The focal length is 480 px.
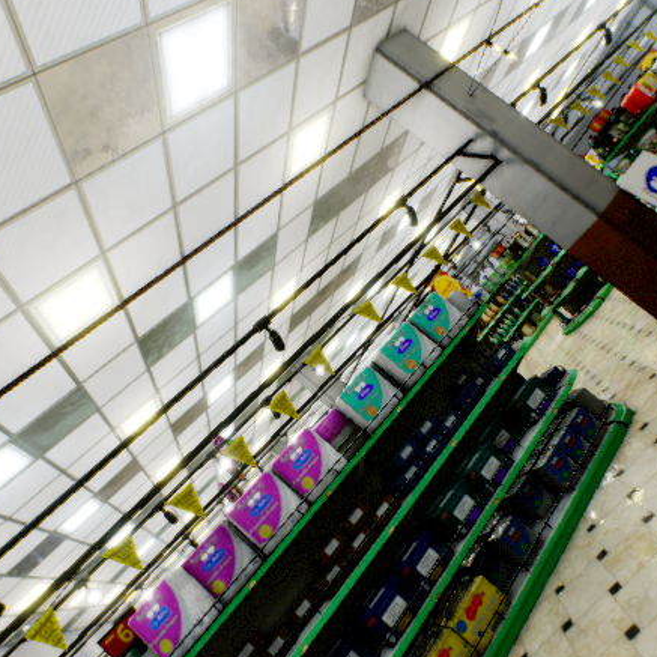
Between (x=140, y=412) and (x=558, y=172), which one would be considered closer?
(x=558, y=172)

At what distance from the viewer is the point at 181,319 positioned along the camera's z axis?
6.91 m

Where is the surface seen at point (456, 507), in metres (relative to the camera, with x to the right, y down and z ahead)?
(1.14, 1.60, 4.07)

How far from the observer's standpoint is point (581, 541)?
3843 millimetres

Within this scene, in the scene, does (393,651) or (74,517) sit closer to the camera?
(393,651)

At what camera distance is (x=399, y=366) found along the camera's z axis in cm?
466

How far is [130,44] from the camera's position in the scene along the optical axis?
12.2ft

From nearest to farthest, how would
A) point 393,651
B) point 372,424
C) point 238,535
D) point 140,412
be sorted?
point 393,651, point 238,535, point 372,424, point 140,412

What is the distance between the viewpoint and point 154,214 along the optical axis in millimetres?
5039

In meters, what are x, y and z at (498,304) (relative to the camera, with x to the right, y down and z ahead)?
(5.40, -0.69, 15.30)

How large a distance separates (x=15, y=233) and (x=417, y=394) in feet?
12.7

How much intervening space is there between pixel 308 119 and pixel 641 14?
2224 centimetres

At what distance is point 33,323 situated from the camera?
463 cm

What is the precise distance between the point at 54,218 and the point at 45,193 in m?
0.26

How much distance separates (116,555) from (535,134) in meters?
6.40

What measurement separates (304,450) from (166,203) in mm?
2881

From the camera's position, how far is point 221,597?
3.61m

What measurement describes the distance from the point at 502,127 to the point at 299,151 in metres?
2.54

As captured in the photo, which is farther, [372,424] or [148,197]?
[148,197]

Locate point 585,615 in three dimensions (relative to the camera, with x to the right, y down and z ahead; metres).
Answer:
(1.79, 2.00, 3.08)

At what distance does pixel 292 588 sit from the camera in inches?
157

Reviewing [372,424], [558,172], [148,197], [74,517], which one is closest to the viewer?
[372,424]

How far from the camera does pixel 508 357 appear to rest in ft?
16.1
